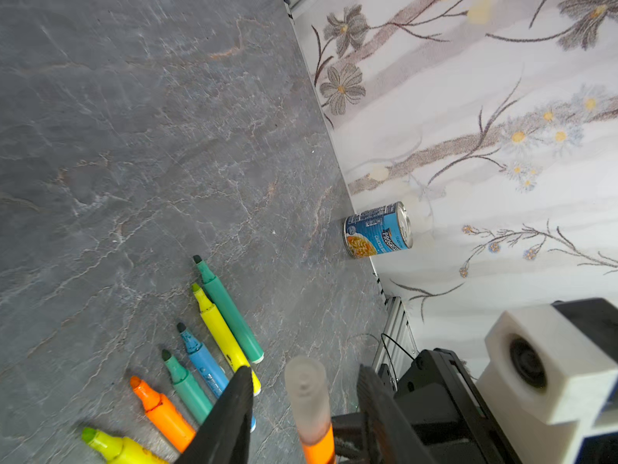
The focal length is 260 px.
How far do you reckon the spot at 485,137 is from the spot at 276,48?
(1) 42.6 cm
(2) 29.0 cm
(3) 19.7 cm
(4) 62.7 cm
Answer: 1
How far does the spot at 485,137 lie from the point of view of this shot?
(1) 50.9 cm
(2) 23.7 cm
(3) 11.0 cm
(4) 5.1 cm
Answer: 1
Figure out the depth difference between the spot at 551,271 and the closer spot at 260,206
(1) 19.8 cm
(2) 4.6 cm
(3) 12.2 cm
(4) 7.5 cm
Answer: 1
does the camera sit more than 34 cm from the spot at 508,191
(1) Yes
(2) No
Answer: 1
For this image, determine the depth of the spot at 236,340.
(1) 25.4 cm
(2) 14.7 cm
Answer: 1
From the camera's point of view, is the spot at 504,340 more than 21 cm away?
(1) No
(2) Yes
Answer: 1
